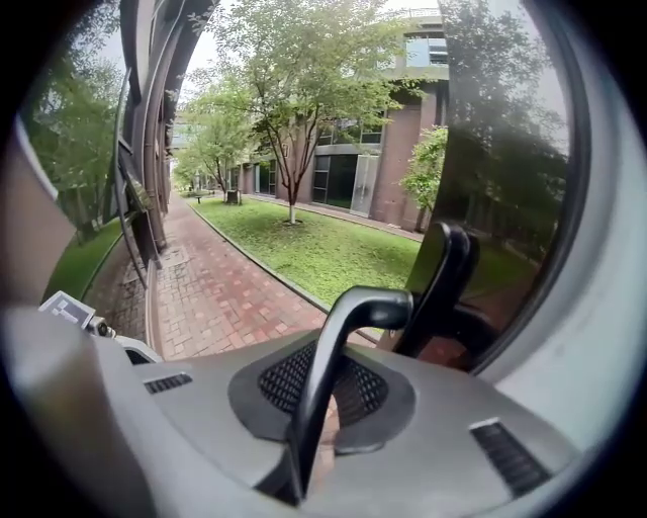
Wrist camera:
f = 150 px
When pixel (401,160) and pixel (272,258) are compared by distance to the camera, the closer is pixel (272,258).
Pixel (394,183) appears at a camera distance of 5.13 m.
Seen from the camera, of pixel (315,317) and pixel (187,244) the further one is pixel (187,244).
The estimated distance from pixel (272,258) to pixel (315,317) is 1.38 m.
